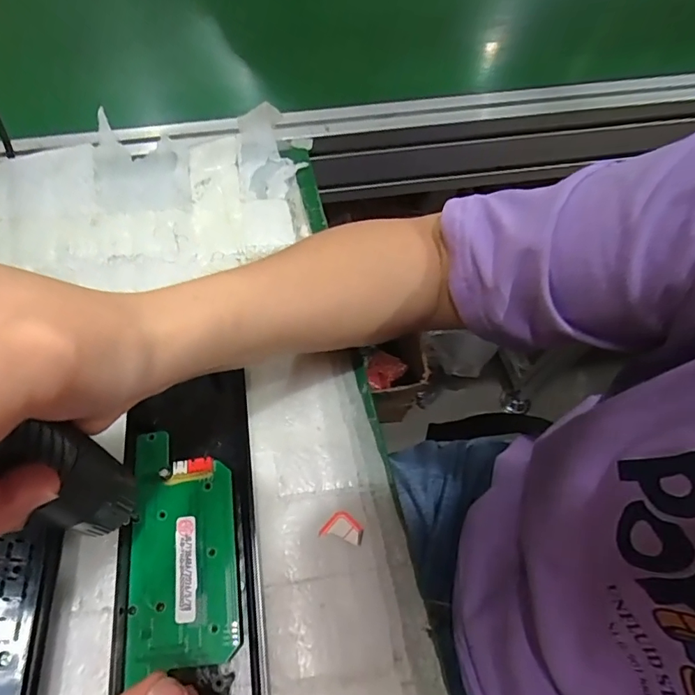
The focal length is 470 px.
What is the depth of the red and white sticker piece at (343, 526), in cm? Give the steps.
Edges: (320, 529), (361, 541)
Real span ≈ 2.3 cm
Apparent span = √((361 − 320)² + (541 − 529)²) = 43 px
Distance from the camera = focal length × real span / apparent span = 470 × 2.3 / 43 = 25.1 cm
